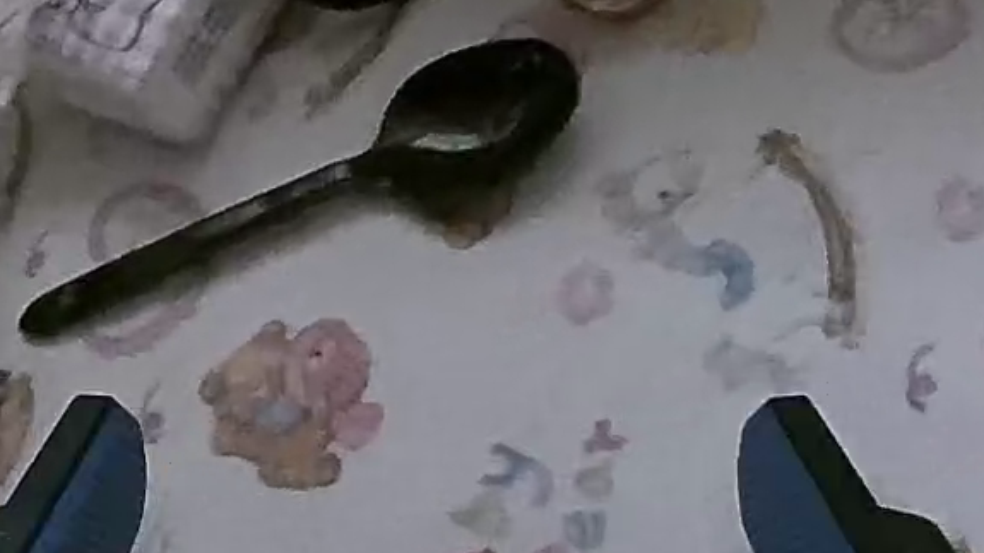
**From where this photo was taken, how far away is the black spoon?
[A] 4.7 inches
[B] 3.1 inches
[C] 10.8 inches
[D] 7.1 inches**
D

